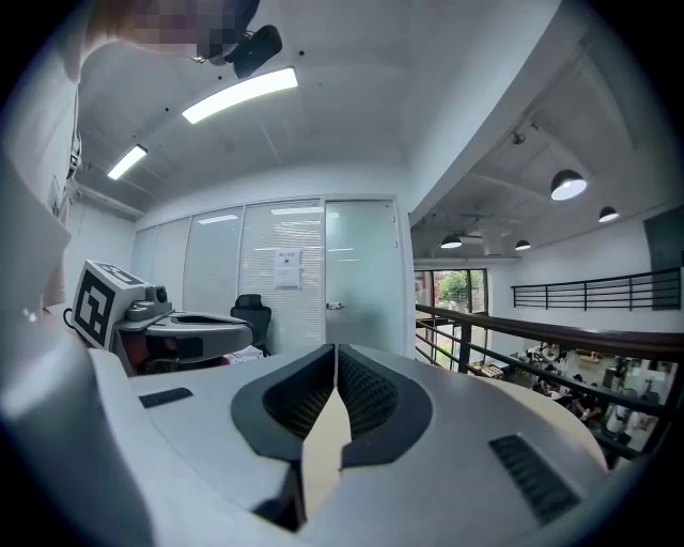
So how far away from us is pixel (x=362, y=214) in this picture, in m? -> The depth is 1.96 meters.
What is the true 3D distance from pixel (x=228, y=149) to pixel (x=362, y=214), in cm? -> Straight line: 273 centimeters.
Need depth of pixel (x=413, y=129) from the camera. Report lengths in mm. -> The depth is 1487 millimeters.
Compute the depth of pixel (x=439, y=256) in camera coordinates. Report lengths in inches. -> Depth: 168 inches.
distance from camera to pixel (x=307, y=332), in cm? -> Approximately 182 centimeters.
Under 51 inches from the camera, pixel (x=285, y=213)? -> No
